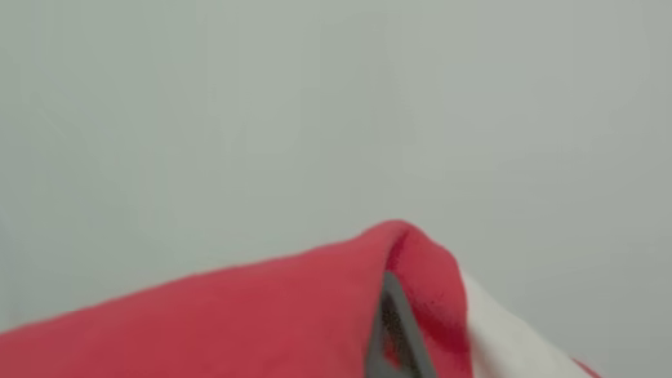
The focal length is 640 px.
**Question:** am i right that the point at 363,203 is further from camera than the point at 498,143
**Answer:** yes

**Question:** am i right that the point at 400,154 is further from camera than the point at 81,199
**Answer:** no

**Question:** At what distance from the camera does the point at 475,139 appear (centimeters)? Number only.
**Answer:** 57.5

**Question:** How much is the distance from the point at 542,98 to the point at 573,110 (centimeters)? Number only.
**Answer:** 2.8

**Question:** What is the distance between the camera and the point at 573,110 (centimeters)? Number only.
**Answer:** 52.8

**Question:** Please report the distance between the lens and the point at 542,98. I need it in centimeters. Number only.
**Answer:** 53.7

